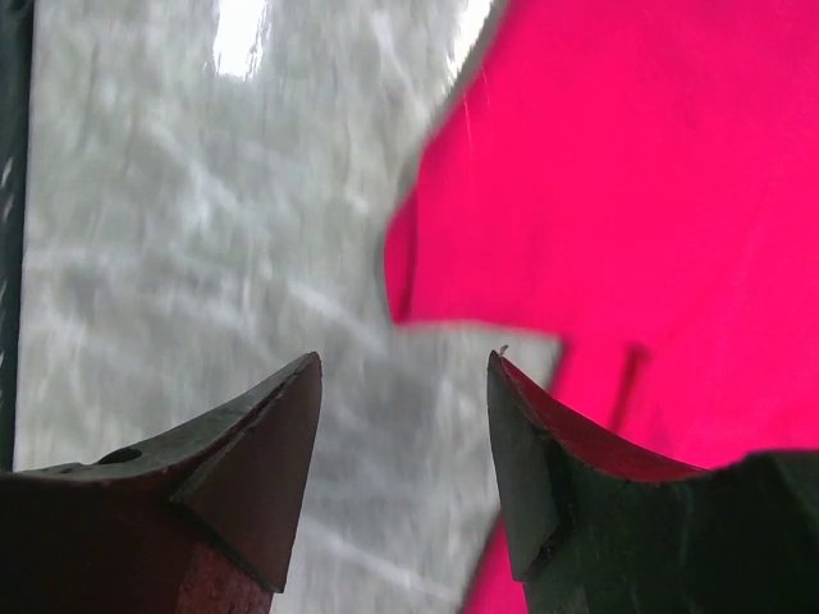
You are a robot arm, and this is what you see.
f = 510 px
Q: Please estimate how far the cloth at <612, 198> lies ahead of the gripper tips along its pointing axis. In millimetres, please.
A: Around 58 mm
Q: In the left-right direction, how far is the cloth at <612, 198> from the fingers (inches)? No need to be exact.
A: Right by 3 in
